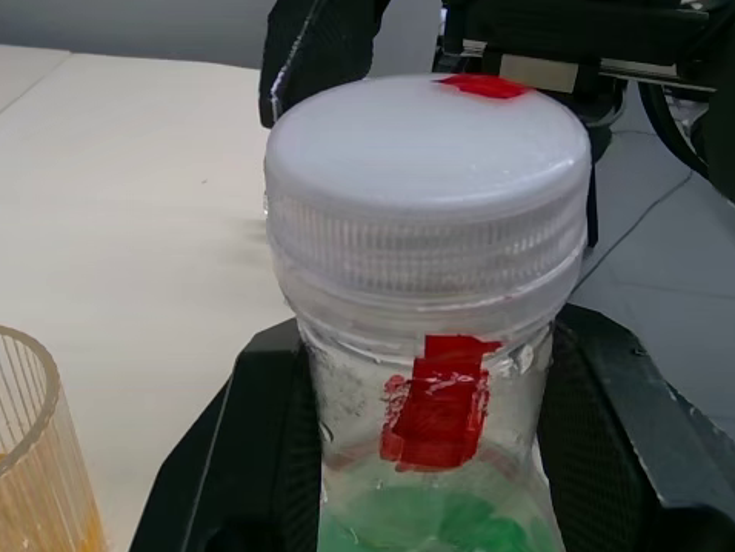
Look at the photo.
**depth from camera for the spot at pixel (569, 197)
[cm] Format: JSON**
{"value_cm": 6.2}

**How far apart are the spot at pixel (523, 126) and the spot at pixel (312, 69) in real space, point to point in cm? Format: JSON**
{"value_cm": 4.8}

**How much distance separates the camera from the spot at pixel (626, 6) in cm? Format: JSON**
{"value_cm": 13.1}

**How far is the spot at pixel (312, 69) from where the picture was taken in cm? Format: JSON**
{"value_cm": 10.3}

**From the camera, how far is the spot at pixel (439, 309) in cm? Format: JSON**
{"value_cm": 6.2}

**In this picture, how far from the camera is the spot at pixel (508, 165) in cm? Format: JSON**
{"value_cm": 6.1}

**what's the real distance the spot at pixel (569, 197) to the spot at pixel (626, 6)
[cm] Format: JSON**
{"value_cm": 9.4}

